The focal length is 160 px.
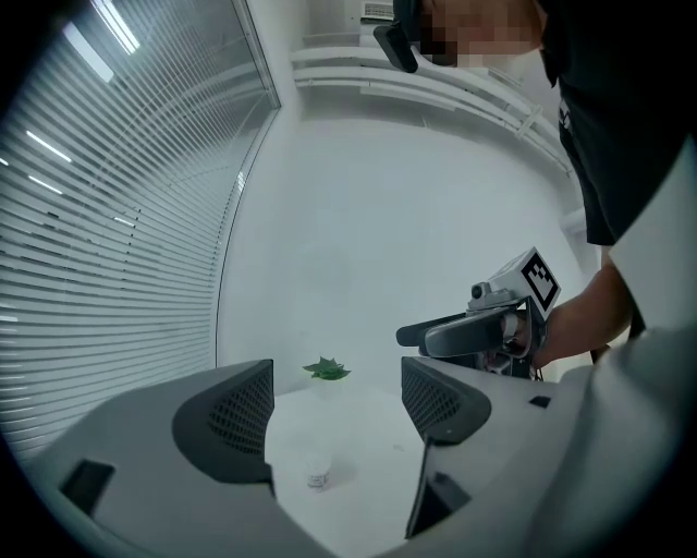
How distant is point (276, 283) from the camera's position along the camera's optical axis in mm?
843

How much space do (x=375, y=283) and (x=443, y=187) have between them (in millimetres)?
755

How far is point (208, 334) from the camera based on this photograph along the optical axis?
56.4 cm

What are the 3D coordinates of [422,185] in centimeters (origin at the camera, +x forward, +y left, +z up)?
(87.8, -45.2, 56.9)

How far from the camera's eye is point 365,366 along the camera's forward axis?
771 millimetres

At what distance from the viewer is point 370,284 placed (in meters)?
0.829

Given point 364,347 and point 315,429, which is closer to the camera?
point 315,429

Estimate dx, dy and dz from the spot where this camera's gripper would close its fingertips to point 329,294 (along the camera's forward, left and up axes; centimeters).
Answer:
(72.2, 10.3, -2.9)

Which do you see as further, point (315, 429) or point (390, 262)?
point (390, 262)

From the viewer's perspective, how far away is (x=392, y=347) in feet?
2.587

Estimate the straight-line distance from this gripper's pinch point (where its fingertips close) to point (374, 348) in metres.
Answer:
0.757

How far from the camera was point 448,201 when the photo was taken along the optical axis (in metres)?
0.855

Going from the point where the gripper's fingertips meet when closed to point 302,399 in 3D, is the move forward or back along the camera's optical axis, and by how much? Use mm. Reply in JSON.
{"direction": "forward", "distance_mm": 449}

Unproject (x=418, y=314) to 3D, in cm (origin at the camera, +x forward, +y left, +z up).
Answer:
(82.3, -37.5, -19.0)

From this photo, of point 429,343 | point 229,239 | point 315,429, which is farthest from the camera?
point 229,239

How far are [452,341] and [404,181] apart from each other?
103.2cm

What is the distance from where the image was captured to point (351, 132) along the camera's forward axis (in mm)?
989

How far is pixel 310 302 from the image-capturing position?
83.1cm

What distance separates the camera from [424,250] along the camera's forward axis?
2.747ft

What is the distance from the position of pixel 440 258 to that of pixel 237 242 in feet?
3.477

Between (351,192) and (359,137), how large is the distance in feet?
1.733

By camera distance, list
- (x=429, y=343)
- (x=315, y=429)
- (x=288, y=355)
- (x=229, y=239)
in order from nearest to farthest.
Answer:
(x=429, y=343), (x=315, y=429), (x=229, y=239), (x=288, y=355)

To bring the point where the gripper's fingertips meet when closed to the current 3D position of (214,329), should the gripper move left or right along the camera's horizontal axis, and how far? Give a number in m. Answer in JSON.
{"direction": "left", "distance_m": 0.599}

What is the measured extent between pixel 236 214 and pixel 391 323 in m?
0.948

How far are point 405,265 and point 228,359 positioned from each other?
101.2 cm

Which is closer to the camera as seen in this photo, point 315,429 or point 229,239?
point 315,429

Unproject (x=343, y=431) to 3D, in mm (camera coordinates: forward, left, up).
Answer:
(417, 14, -492)
